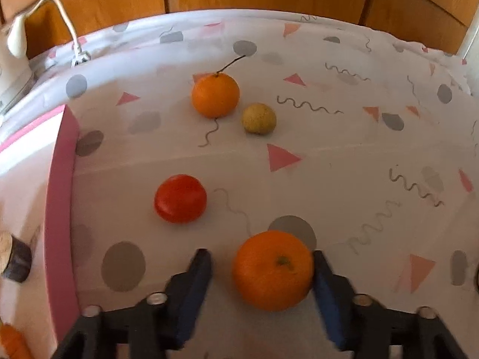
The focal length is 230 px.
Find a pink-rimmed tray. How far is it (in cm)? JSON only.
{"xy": [62, 195], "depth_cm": 11.8}
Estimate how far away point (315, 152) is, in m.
0.180
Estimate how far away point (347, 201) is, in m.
0.157
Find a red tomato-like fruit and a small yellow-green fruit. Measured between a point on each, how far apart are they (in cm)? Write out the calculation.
Red tomato-like fruit: at (180, 198), depth ≈ 12.3 cm
Small yellow-green fruit: at (258, 118), depth ≈ 17.2 cm
Difference across the image ≈ 7.5 cm
Depth difference = 17.2 - 12.3 = 4.9 cm
Distance = √(difference across the image² + depth difference²) = √(7.5² + 4.9²) = 9.0 cm
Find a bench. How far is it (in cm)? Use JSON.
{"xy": [335, 166], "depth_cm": 17.5}
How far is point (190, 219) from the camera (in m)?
0.130
